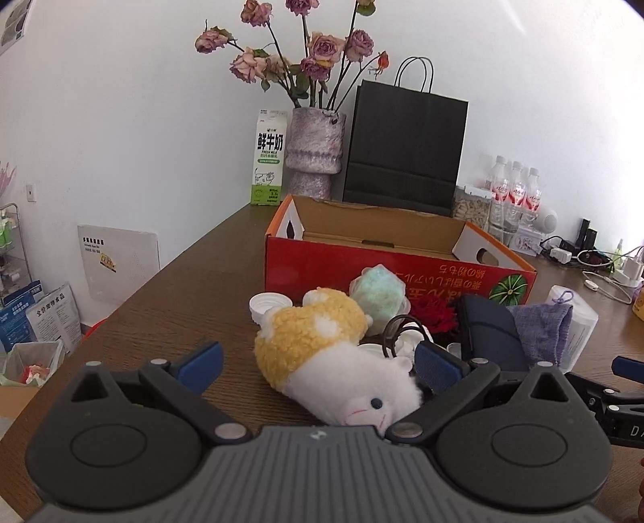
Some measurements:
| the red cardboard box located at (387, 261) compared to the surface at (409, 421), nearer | The surface at (409, 421). |
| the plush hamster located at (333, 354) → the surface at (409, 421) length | 118 millimetres. |
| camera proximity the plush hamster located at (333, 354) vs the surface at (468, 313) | The plush hamster located at (333, 354). |
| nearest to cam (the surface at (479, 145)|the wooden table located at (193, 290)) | The wooden table located at (193, 290). |
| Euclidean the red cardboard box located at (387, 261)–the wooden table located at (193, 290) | 214 millimetres. |
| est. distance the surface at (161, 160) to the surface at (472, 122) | 897 millimetres. |
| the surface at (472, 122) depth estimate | 659 millimetres. |
